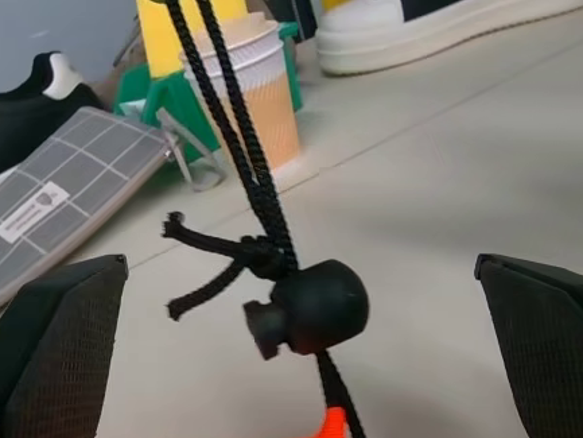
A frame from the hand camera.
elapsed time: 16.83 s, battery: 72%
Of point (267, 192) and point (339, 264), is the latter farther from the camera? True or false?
false
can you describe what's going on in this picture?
a black cord with a knot and a cord lock hangs between the two dark gripper fingers, with a bit of bright orange at the bottom. behind it there's a pale surface with paper-cup-like items, a grey gridded object and some shoes. the background is a bit blurry.
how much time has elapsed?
16.83 s
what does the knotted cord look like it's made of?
braided fabric or nylon
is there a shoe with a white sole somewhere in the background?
yes, near the top
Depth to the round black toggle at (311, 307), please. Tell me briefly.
3.5 inches, roughly.
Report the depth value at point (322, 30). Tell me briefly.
21.1 inches.
